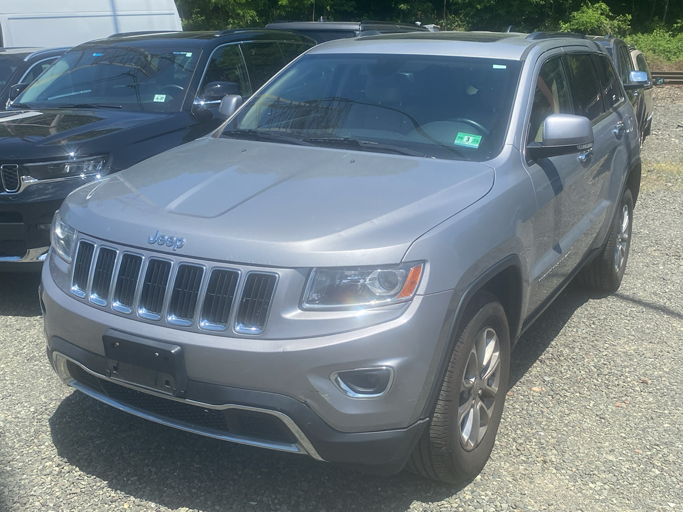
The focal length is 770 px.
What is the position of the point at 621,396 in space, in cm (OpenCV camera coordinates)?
(151, 75, 414)

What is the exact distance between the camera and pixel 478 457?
10.7 feet

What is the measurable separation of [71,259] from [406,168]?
4.84 ft

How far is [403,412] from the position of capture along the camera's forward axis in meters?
2.71

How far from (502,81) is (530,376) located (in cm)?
165

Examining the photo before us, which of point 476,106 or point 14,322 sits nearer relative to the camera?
point 476,106

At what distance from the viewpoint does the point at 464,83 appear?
157 inches

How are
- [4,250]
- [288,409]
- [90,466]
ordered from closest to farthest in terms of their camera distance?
[288,409], [90,466], [4,250]

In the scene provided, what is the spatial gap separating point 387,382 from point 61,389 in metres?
2.18

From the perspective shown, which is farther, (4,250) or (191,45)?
(191,45)

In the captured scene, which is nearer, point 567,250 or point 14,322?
point 567,250

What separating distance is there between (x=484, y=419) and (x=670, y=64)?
27.2 meters

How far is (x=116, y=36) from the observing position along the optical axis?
7.30 m

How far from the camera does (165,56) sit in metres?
6.43

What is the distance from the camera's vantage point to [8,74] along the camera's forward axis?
889 cm

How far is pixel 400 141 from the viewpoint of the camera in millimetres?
3830

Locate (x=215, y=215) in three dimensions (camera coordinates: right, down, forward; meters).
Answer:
(-0.48, -0.15, 2.93)

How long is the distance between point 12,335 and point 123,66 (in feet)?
8.63

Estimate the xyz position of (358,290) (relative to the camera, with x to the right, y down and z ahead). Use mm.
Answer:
(59, 123, 2704)

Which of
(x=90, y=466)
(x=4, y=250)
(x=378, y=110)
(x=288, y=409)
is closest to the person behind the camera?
(x=288, y=409)

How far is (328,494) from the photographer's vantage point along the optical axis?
3.21 m

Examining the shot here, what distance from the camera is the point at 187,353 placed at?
8.94 ft

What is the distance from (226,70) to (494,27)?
29.5m
